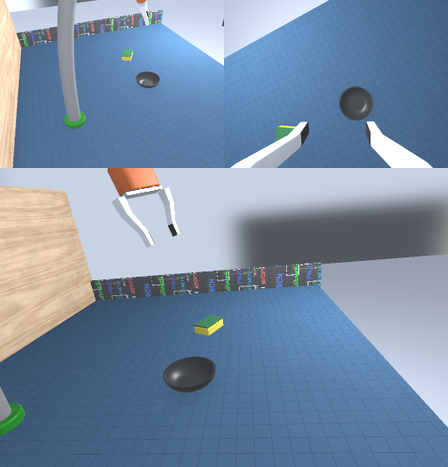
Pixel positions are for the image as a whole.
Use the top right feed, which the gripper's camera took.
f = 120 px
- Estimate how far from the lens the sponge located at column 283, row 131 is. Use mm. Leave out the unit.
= 475
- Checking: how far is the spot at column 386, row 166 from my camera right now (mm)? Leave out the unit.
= 415
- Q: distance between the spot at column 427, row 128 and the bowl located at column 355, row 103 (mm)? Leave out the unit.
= 273
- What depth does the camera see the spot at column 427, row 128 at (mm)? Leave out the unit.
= 402
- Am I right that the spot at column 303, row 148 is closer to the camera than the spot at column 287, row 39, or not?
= yes
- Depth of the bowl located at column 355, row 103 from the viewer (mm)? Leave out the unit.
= 461
